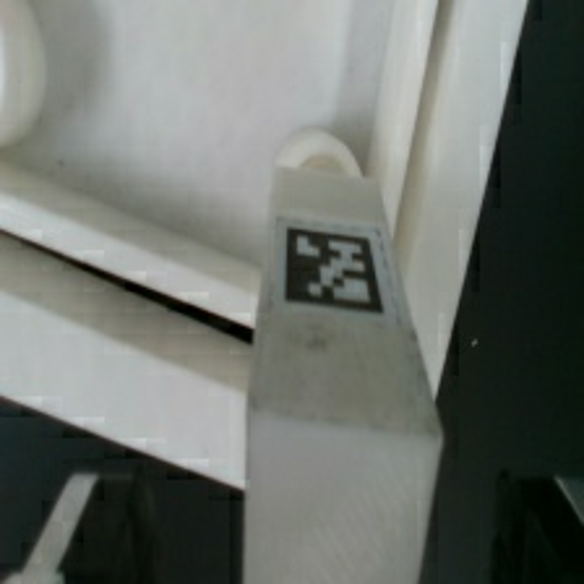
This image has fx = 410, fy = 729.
Q1. What's the distance to point 105,168 from the camera position?
A1. 15.1 centimetres or so.

Q2. Of point 389,465 and point 371,63, is the latter farther from the camera?
A2. yes

Q3. Which lies at the greater depth: point 504,413 or point 209,321?
A3. Point 504,413 is the more distant one.

Q4. the depth at point 527,345?
A4. Roughly 18.1 centimetres from the viewpoint.

Q5. Point 259,204 — depth?
A5. About 15.8 centimetres.

Q6. Please give distance of point 504,413 from point 209,321.
A6. roughly 13.2 centimetres

Q7. Quick check: how far is point 105,168 from point 371,63?
A7. Looks like 10.1 centimetres.

